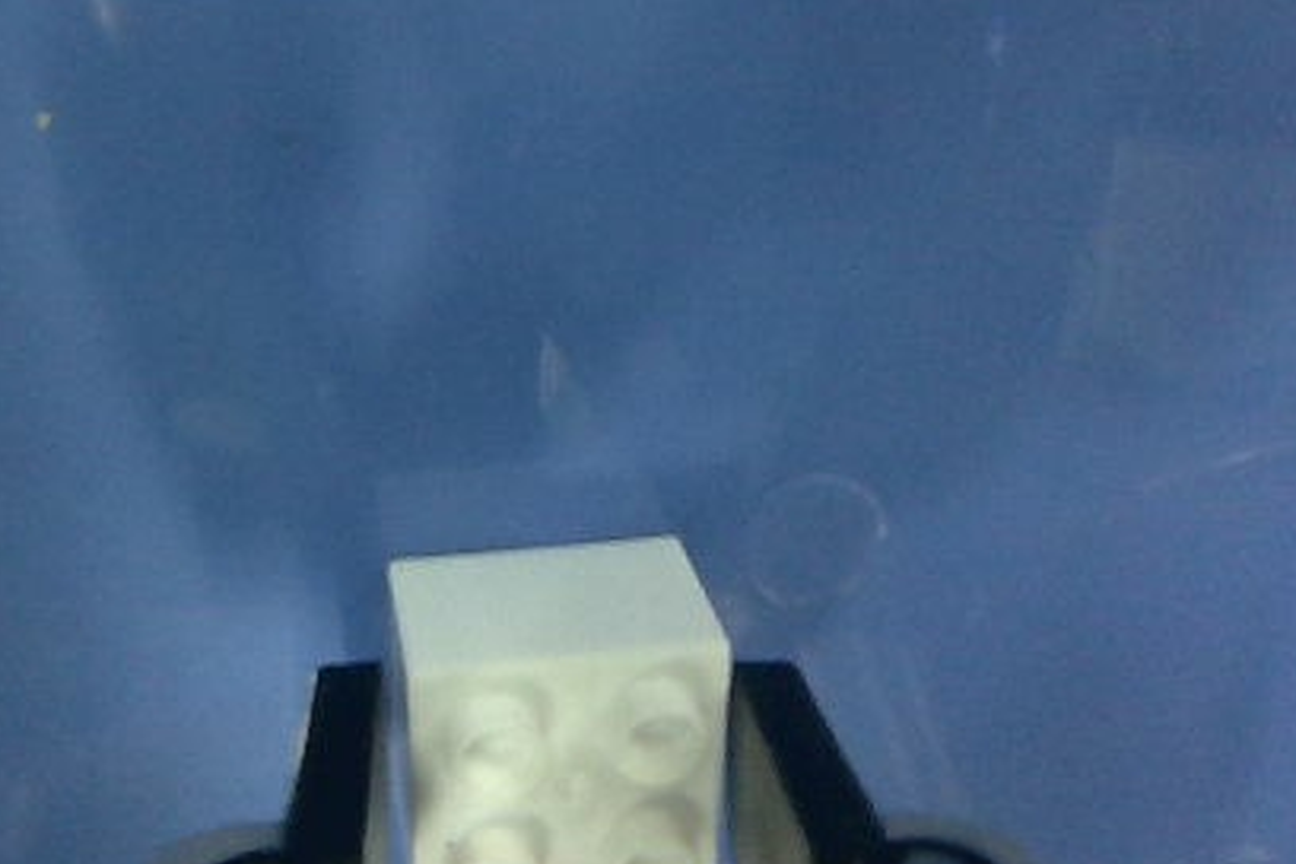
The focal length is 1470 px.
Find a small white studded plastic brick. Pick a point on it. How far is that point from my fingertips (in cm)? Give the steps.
Where the fingertips would meet: at (554, 753), depth ≈ 16.0 cm
Small white studded plastic brick: at (563, 665), depth ≈ 14.0 cm
Forward = object depth - fingertip depth = 14.0 - 16.0 = -2.0 cm
Right of the fingertips ≈ -0.1 cm
Down from the fingertips ≈ -1.6 cm
Total distance = √(forward² + right² + down²) = √((-2.0)² + (-0.1)² + (-1.6)²) = 2.6 cm
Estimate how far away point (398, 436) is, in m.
0.15
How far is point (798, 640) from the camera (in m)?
0.17
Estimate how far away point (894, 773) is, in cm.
17.8
